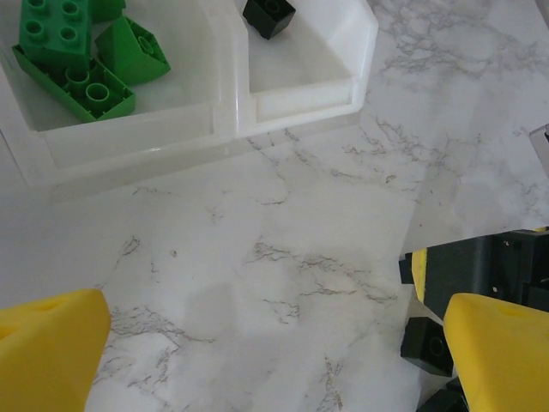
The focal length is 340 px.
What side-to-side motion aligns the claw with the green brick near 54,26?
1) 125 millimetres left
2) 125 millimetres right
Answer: 1) 125 millimetres left
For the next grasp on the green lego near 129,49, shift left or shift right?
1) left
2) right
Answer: 1) left
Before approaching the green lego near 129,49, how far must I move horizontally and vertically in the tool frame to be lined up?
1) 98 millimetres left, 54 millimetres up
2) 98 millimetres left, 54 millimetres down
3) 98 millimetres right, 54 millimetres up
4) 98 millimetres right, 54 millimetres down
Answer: 1) 98 millimetres left, 54 millimetres up
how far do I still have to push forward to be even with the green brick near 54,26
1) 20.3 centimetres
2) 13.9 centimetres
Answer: 2) 13.9 centimetres
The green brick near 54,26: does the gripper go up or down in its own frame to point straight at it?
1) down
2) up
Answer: 2) up
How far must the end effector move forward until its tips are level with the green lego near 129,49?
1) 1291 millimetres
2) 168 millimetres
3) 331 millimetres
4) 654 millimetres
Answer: 2) 168 millimetres
